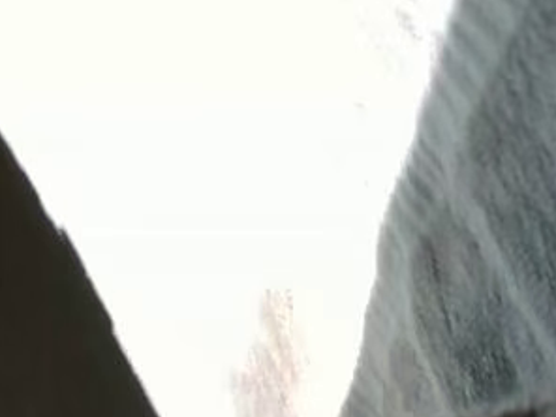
Tell me how far it is between the spot at (506, 237) and the spot at (158, 312).
a: 14 inches
b: 19 inches
Answer: a
Tell me how far it is between the spot at (30, 402) and the spot at (429, 196).
a: 21 inches
b: 36 inches
Answer: b
Tell me how far it is between the spot at (226, 68) and the spot at (17, 117).
a: 8 inches
b: 15 inches
c: 29 inches
d: 4 inches
Answer: b
Depth to the spot at (17, 117), please.
a: 27 inches
b: 59 inches
Answer: a
What's the distance to the spot at (506, 237) from the camera position?
a: 9 inches
b: 5 inches
c: 3 inches
d: 15 inches
Answer: a
Depth to the spot at (158, 312), please.
a: 22 inches
b: 8 inches
c: 13 inches
Answer: a
Is the spot at (553, 169) nearer the camera than the spot at (30, 402) is?
a: No
b: Yes
Answer: b
Please report the distance between the lens and the spot at (429, 196).
a: 20 inches
b: 10 inches
Answer: b
